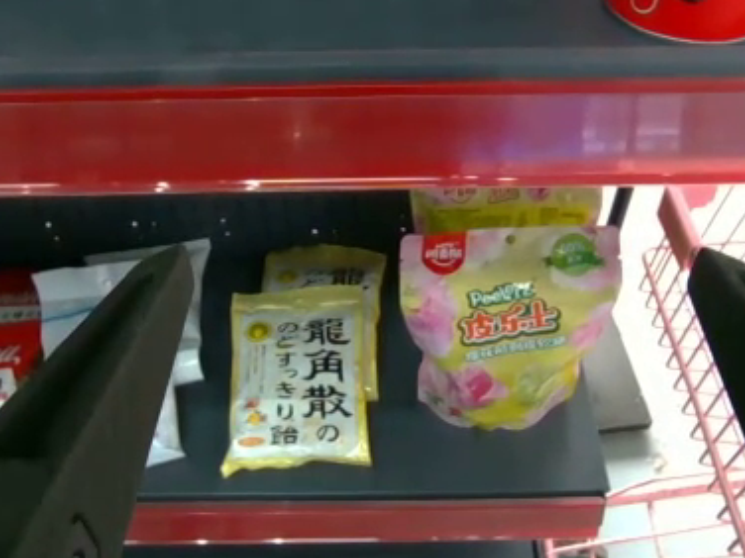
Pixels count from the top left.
[request] Is the width of the yellow bag near x=300, y=412 above 50mm? (Y/N)
[reply] Y
